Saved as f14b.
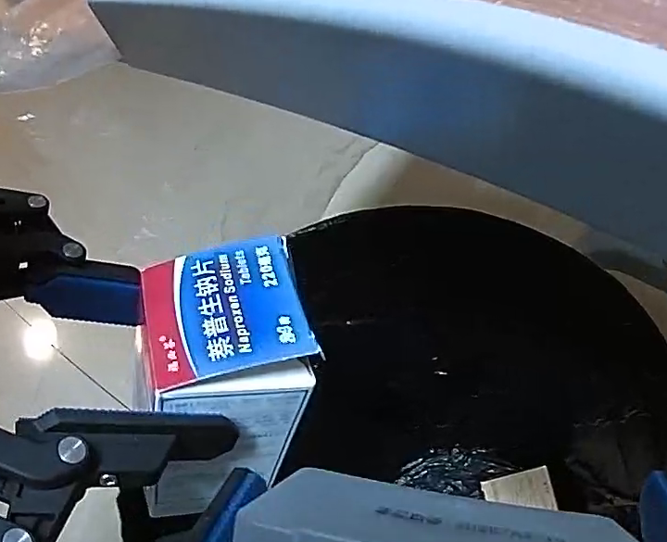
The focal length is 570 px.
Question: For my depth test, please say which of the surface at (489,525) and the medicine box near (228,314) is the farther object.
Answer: the medicine box near (228,314)

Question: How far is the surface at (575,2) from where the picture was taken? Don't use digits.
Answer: eleven centimetres

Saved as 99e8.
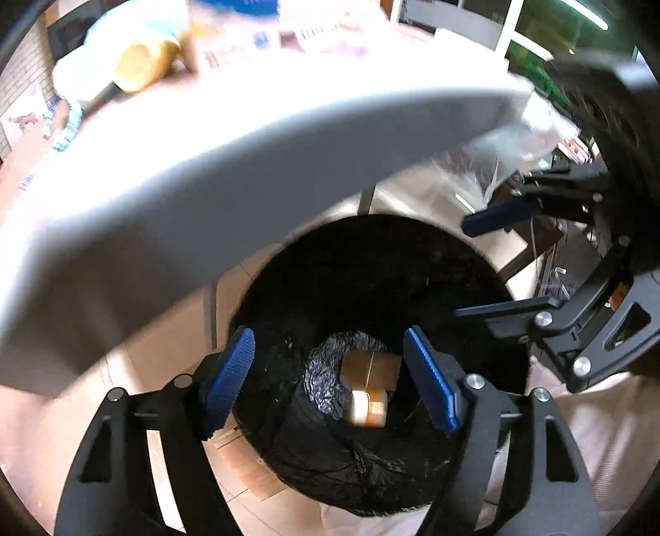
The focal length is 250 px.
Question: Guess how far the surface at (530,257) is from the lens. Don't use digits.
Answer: forty-eight centimetres

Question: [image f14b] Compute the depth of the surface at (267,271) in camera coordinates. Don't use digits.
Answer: eighteen centimetres

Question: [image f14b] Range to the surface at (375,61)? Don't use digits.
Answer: eleven centimetres

